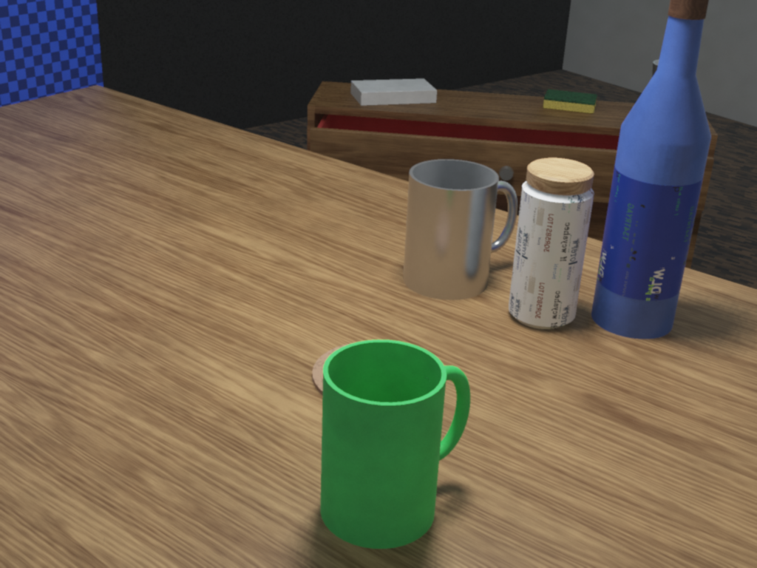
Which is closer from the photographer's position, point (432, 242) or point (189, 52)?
point (432, 242)

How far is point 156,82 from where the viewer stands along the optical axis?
11.386 feet

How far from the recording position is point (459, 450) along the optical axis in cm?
73.1

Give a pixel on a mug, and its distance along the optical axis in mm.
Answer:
[385, 440], 593 mm

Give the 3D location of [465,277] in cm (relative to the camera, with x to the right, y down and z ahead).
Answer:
(8.4, -0.6, 94.0)

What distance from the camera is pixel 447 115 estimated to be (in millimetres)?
1926

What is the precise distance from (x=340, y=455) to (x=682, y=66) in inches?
17.37

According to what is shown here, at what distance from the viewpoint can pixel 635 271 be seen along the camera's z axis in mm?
867

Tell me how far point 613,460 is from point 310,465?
22.6 cm

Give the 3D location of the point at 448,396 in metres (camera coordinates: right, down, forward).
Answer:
(0.057, 0.091, 0.796)

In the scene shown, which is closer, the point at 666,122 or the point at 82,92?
the point at 666,122

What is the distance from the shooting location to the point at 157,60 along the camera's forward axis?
344.2cm

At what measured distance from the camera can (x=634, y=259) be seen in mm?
863

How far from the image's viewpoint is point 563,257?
86.5 centimetres

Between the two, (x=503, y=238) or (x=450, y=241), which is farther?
(x=503, y=238)

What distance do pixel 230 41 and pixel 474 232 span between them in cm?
287.7

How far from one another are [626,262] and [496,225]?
267 millimetres

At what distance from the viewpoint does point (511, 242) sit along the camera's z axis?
1076 mm
